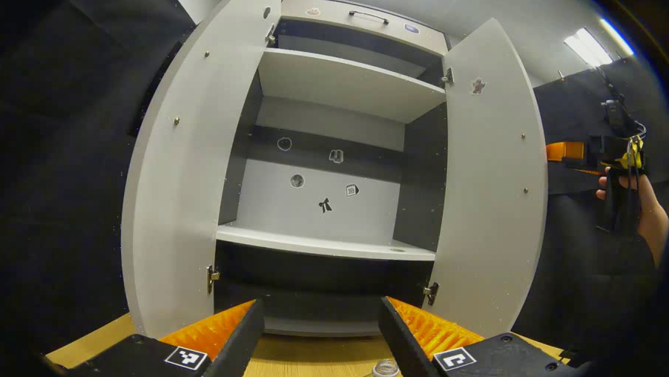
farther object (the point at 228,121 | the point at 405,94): the point at 405,94
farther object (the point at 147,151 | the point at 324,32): the point at 324,32
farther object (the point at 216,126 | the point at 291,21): the point at 291,21
